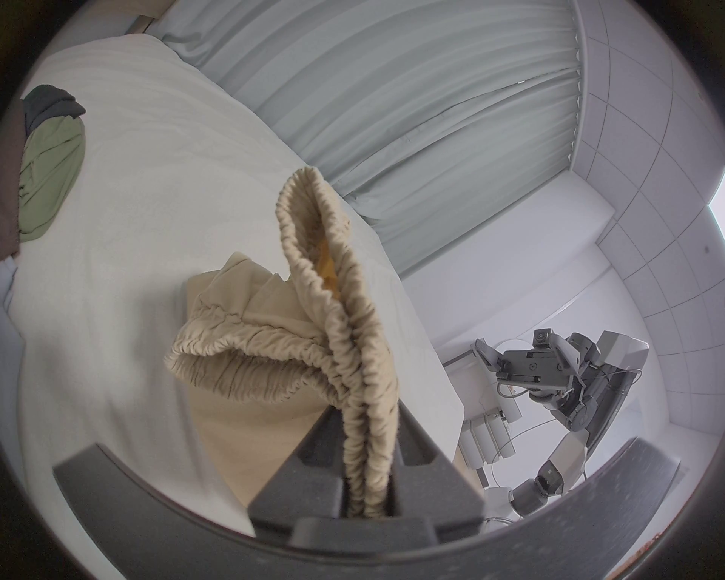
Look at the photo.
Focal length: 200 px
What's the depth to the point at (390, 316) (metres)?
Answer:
0.65 meters
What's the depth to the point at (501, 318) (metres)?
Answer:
2.16 meters
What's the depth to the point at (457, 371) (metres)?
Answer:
2.28 meters
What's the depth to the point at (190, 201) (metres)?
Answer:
0.20 meters
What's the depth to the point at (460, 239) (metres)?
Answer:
1.99 meters
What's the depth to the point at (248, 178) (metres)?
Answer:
0.36 meters
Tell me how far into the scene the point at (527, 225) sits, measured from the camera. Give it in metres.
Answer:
1.65 meters
